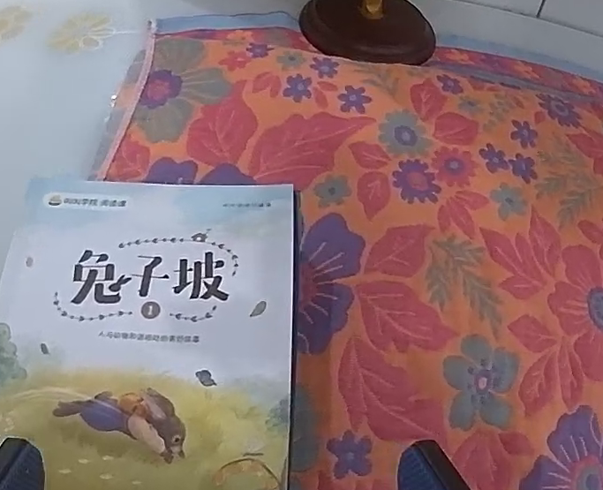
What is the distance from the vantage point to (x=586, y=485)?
305 mm

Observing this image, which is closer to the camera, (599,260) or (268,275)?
(268,275)

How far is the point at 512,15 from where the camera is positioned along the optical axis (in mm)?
603

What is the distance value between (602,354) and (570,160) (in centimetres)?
18.8

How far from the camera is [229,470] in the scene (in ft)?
0.78

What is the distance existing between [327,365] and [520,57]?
0.43 m

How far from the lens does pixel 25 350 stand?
25.7 centimetres

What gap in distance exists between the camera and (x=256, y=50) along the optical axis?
0.48 m

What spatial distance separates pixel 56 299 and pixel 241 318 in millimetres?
104

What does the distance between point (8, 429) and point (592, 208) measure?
469 mm

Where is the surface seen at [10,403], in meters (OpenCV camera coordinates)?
(-0.148, 0.080, 0.240)

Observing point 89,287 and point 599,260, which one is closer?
point 89,287

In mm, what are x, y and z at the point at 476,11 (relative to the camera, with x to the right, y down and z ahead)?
(220, -286, 597)

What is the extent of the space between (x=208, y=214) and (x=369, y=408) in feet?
0.50

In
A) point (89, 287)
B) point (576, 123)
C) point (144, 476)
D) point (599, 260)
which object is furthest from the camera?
point (576, 123)

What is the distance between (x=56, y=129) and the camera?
441 mm

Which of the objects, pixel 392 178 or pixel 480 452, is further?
pixel 392 178

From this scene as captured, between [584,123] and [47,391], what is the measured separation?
52.6 centimetres

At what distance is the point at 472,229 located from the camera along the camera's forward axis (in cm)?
40.3

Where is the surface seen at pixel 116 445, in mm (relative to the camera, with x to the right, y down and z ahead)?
(-88, 97, 240)

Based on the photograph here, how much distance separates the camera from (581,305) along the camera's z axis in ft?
1.24

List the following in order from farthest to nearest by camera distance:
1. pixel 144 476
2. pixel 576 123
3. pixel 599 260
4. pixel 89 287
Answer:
pixel 576 123
pixel 599 260
pixel 89 287
pixel 144 476

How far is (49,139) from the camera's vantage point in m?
0.43
